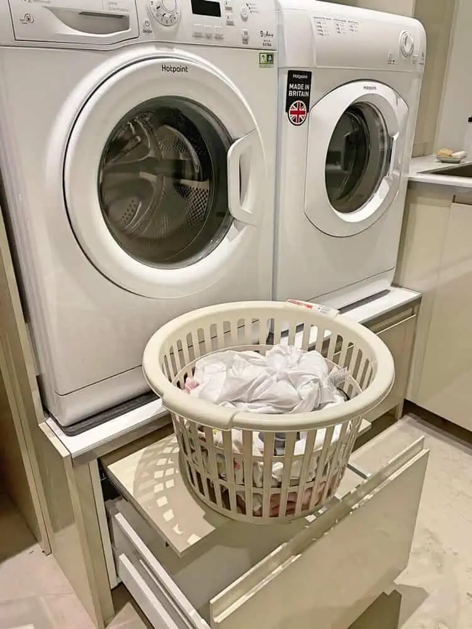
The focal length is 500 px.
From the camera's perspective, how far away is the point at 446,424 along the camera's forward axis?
1771 mm

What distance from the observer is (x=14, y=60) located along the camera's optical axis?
768 millimetres

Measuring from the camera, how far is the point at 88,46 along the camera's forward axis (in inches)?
32.7

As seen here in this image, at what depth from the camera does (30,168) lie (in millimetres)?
829

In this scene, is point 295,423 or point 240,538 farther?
point 240,538

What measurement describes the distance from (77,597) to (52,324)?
2.35 feet

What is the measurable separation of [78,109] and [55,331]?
40 centimetres

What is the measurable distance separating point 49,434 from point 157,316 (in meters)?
0.32

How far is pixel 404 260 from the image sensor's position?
169 centimetres

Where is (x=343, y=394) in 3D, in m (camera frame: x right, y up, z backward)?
(0.22, -0.17, -1.04)

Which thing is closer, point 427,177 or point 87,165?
point 87,165

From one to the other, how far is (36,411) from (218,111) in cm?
73

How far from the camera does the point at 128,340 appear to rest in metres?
1.06

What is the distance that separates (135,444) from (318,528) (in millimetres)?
424

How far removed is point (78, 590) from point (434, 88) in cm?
214

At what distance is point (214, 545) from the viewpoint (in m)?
1.01

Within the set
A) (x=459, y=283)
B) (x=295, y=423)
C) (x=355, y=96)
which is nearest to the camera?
(x=295, y=423)

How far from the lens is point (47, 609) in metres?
1.19

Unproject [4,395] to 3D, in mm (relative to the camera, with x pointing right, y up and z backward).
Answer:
(-554, -193, -1195)

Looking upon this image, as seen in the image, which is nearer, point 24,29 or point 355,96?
point 24,29

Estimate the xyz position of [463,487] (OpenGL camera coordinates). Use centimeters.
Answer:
(69, -52, -151)

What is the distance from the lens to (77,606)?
1.19 metres

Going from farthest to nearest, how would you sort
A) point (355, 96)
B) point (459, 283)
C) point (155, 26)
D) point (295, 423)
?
1. point (459, 283)
2. point (355, 96)
3. point (155, 26)
4. point (295, 423)
